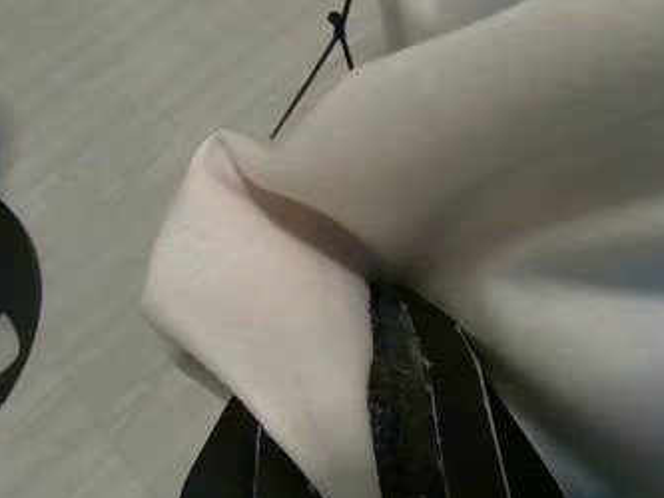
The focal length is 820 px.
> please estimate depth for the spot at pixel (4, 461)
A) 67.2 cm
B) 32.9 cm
A) 67.2 cm
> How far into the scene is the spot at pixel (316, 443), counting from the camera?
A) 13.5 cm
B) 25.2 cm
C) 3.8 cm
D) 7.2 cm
D) 7.2 cm
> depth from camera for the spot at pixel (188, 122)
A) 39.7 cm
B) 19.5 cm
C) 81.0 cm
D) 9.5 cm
C) 81.0 cm
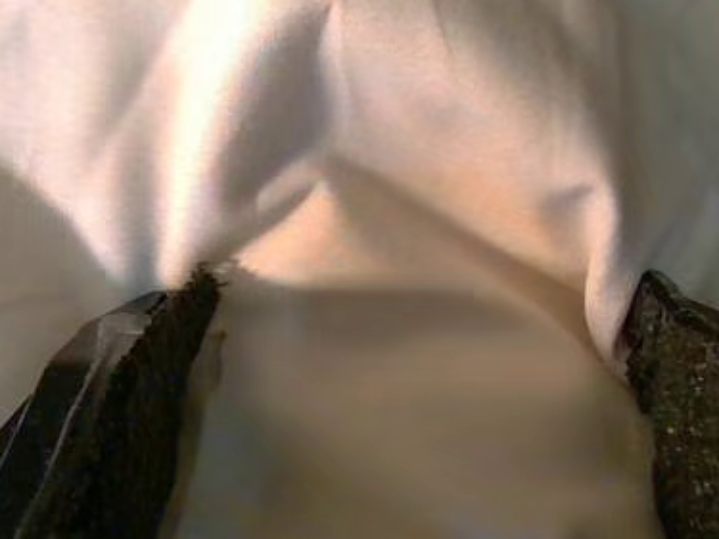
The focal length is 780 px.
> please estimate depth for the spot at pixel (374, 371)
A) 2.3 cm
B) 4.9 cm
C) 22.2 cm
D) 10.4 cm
D) 10.4 cm
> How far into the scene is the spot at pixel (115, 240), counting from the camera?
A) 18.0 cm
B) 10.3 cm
B) 10.3 cm
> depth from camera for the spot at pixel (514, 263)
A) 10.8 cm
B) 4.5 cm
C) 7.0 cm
A) 10.8 cm
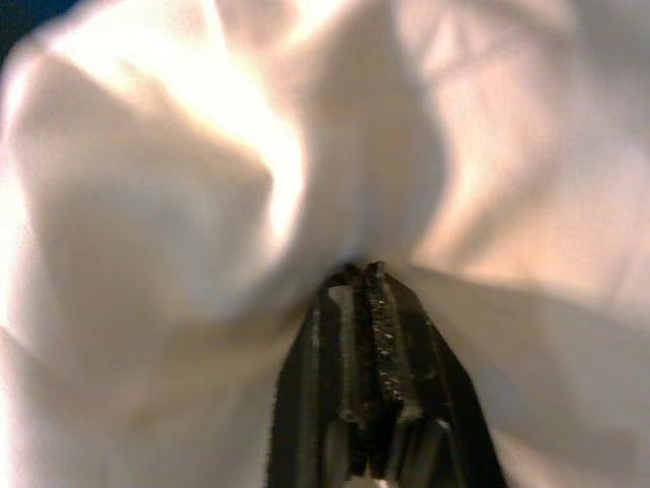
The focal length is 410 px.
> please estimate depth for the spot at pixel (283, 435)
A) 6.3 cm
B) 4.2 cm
A) 6.3 cm
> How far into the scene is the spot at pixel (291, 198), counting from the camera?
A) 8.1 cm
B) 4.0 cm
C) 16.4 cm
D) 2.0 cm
A) 8.1 cm
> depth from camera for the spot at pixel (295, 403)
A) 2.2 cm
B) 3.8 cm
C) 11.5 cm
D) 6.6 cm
D) 6.6 cm
